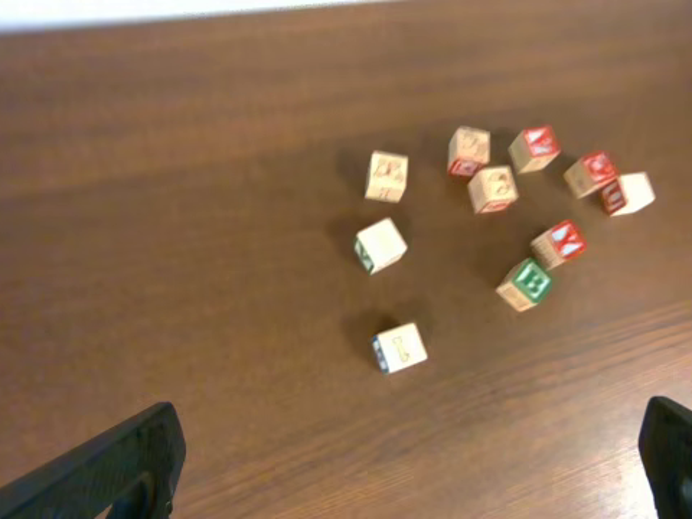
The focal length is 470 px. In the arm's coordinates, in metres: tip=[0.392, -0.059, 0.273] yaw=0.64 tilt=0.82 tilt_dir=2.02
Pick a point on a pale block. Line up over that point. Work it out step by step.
Pale block: at (400, 348)
Going straight down, the gripper lands at: (336, 428)
Error right in the image: about 0.042 m
Error up in the image: about 0.058 m
Image right, in the arm's axes = (cos(yaw), sin(yaw)) = (cos(0.64), sin(0.64)) = (0.802, 0.597)
Image up, in the arm's axes = (-sin(yaw), cos(yaw)) = (-0.597, 0.802)
Move = error right * image right + error up * image up = 0.042 * (0.802, 0.597) + 0.058 * (-0.597, 0.802) = (-0.001, 0.072) m
Goal = tip + move = (0.392, -0.059) + (-0.001, 0.072) = (0.391, 0.013) m
Length of the move = sqrt((-0.001)^2 + 0.072^2) = 0.072 m
Already lined up (within 0.02 m)? 0.072 >= 0.02, so no
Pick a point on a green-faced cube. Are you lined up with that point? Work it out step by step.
Green-faced cube: at (524, 289)
Going straight down, the gripper lands at: (336, 428)
Error right in the image: about 0.146 m
Error up in the image: about 0.113 m
Image right, in the arm's axes = (cos(yaw), sin(yaw)) = (cos(0.64), sin(0.64)) = (0.802, 0.597)
Image up, in the arm's axes = (-sin(yaw), cos(yaw)) = (-0.597, 0.802)
Move = error right * image right + error up * image up = 0.146 * (0.802, 0.597) + 0.113 * (-0.597, 0.802) = (0.050, 0.178) m
Goal = tip + move = (0.392, -0.059) + (0.050, 0.178) = (0.442, 0.119) m
Length of the move = sqrt(0.050^2 + 0.178^2) = 0.185 m
Lined up (within 0.02 m)? 0.185 >= 0.02, so no
